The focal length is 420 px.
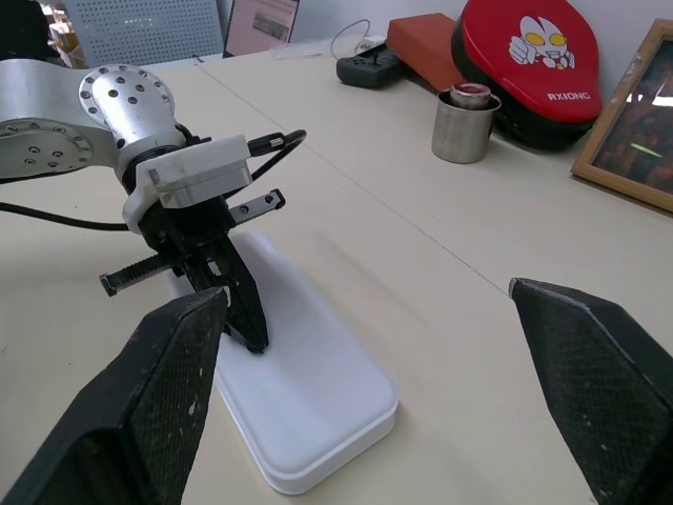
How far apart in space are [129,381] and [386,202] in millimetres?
403

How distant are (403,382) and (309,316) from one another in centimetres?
7.9

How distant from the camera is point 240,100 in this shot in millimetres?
648

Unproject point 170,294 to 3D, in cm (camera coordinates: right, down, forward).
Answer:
(-12.8, 3.3, 33.1)

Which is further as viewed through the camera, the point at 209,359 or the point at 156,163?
the point at 156,163

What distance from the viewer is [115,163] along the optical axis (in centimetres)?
27.5

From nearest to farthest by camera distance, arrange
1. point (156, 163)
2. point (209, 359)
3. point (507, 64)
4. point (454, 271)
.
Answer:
point (209, 359)
point (156, 163)
point (454, 271)
point (507, 64)

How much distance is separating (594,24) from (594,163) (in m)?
0.247

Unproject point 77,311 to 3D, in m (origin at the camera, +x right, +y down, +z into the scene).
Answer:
(-0.195, 0.046, 0.316)

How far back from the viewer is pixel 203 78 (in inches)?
28.09

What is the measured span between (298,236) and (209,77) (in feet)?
1.535

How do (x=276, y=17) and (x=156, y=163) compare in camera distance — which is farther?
(x=276, y=17)

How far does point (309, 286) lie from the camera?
1.045ft

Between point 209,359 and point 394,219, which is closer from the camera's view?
point 209,359

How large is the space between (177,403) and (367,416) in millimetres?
194

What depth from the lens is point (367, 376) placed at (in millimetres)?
263

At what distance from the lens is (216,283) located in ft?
0.846

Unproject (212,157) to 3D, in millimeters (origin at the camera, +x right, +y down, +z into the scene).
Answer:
(-59, -47, 206)

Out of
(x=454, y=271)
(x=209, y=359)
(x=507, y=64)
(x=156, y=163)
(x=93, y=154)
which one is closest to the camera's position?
(x=209, y=359)

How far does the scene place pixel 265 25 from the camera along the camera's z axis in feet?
3.453

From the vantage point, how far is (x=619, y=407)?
0.212 ft

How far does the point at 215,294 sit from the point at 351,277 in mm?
266

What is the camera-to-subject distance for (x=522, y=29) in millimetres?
549
